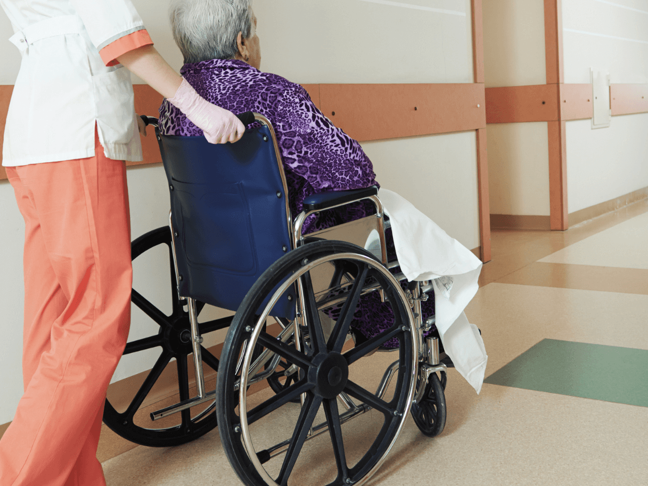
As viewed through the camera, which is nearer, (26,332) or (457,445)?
(26,332)

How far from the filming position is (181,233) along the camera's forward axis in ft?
6.30

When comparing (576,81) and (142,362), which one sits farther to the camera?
(576,81)

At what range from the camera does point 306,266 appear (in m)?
1.60

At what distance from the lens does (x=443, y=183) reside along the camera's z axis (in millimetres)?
4079

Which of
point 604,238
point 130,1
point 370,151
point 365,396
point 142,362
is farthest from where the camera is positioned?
point 604,238

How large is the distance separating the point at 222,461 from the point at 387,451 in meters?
0.45

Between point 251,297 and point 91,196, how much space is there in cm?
36

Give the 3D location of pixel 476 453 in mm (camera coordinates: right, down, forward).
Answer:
(372, 514, 2012)

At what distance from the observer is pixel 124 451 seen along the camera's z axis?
7.12 feet

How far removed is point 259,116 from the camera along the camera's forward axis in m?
1.61

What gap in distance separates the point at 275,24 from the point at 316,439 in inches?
60.0

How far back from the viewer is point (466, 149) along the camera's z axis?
170 inches

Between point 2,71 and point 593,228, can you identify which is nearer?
point 2,71

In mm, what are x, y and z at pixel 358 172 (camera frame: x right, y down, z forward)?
(76, -159, 1870)

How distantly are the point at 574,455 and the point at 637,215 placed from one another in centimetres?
456

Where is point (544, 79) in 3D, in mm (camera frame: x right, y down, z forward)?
(1420, -1053, 5415)

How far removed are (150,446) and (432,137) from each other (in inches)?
91.4

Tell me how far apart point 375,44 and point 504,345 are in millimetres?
1409

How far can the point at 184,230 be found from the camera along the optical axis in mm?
1900

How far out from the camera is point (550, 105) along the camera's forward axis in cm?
540

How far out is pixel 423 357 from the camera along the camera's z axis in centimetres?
201

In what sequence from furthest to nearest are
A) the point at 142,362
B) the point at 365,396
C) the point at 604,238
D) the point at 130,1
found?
the point at 604,238 > the point at 142,362 > the point at 365,396 > the point at 130,1
